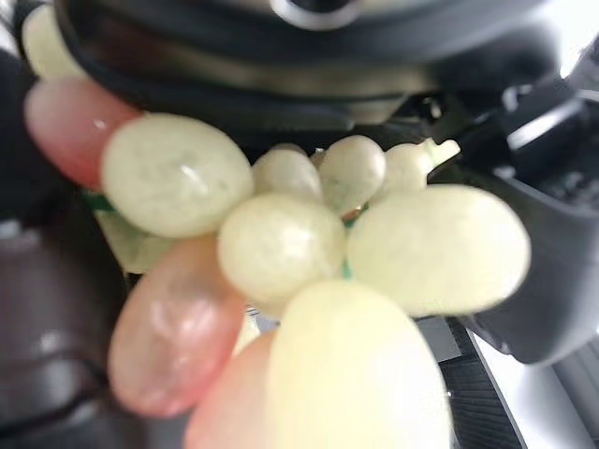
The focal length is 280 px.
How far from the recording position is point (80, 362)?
63 millimetres

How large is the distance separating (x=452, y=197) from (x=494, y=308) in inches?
1.40

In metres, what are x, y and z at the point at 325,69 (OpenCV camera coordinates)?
(0.002, -0.027, 0.047)

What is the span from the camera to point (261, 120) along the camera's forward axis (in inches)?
2.26

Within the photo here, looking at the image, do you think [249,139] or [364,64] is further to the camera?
[249,139]

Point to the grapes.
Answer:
(282,243)

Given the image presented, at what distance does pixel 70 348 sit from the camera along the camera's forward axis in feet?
0.205

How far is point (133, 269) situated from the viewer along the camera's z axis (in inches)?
3.07

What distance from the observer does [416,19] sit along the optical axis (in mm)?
39

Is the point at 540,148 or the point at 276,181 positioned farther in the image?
the point at 276,181

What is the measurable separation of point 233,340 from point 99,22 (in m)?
0.061

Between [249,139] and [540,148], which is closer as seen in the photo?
[540,148]

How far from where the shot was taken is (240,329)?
65 mm

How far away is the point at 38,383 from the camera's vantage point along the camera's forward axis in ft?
0.199

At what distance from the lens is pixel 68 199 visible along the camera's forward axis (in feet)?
0.217

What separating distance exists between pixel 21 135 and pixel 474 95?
0.092 metres

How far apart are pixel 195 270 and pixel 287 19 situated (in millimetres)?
48

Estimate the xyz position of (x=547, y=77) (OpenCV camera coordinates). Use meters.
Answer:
(0.039, -0.026, 0.047)
